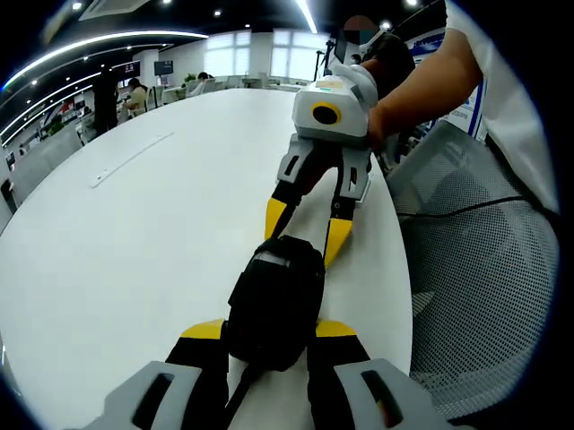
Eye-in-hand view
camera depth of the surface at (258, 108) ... 65 centimetres
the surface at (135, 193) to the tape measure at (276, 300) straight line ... 31 centimetres
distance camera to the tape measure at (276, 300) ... 9 centimetres
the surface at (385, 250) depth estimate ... 21 centimetres
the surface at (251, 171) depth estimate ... 30 centimetres
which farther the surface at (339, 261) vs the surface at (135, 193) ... the surface at (135, 193)
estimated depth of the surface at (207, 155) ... 34 centimetres
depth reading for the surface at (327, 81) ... 12 centimetres
